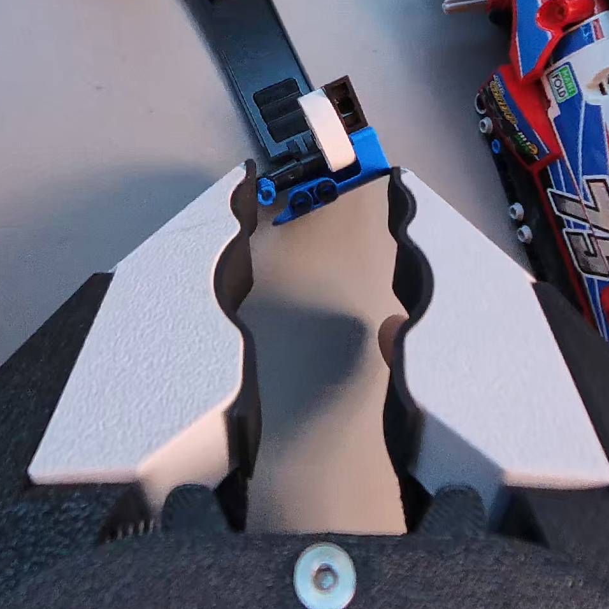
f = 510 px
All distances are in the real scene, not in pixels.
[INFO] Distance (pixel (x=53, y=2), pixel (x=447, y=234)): 150 millimetres
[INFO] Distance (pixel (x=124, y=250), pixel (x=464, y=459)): 119 millimetres
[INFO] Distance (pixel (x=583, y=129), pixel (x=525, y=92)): 22 millimetres
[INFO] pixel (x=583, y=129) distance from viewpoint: 140 millimetres
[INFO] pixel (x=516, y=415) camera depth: 72 millimetres
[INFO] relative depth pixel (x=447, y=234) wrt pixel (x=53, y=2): -55 millimetres
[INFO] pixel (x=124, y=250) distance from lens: 156 millimetres
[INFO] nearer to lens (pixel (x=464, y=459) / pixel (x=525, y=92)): pixel (x=464, y=459)
